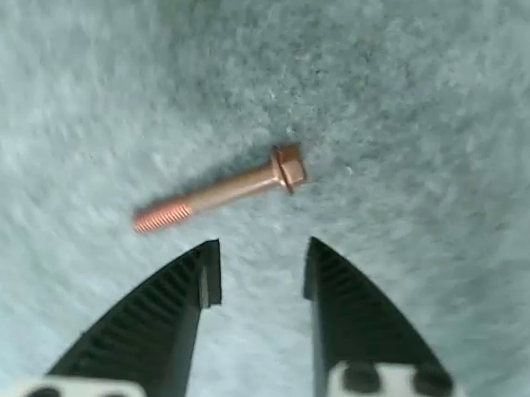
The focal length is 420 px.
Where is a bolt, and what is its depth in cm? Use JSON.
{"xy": [221, 192], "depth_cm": 16.9}
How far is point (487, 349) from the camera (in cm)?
19.9
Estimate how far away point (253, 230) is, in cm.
18.1
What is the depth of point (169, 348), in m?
0.088
